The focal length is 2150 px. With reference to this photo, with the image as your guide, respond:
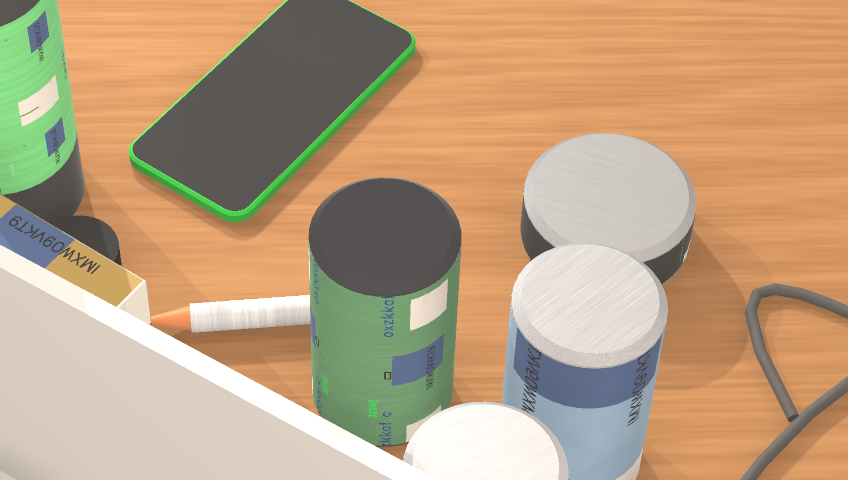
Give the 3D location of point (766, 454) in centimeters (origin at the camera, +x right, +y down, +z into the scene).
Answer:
(15.8, 9.9, 99.5)

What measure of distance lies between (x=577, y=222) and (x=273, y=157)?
0.165m

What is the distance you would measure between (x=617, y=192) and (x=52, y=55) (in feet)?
0.920

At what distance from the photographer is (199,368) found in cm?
81.6

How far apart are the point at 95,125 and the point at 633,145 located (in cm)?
28.0

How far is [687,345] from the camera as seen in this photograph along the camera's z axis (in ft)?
3.416

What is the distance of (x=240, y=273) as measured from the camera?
1062mm

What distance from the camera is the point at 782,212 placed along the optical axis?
1.096 meters

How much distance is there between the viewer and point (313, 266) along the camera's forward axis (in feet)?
3.032

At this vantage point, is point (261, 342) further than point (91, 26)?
No

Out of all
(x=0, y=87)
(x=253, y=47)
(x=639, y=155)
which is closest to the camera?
(x=0, y=87)

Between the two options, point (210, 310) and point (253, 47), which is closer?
point (210, 310)

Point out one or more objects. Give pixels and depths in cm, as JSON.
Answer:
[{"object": "phone", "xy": [271, 104], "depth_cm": 112.3}, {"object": "marker", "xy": [237, 314], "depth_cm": 103.0}]

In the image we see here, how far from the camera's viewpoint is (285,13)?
116.6 cm

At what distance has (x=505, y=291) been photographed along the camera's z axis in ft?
3.476

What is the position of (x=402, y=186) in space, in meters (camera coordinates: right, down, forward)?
(-0.009, -0.023, 0.940)

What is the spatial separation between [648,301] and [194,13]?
0.381 metres

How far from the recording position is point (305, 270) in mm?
1065
